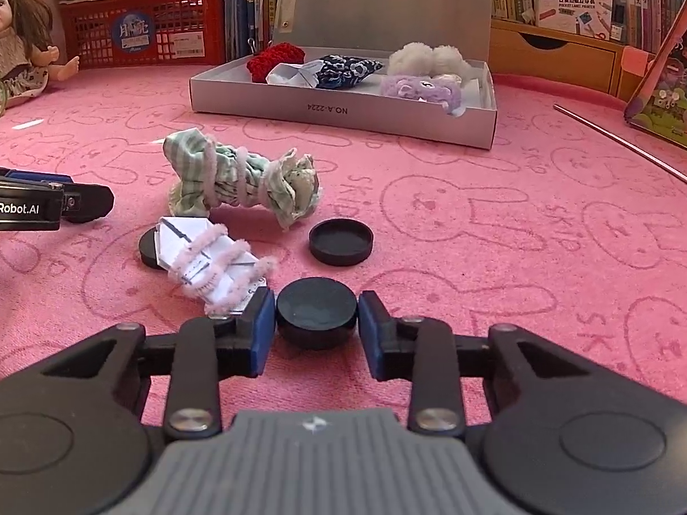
Q: To pan the camera from the doll toward the black lid, which way should it turn, left or right?
A: right
Q: To spot the doll near the end of an edge-to-edge sweep of the photo, should the sweep begin at the right or left edge?
A: right
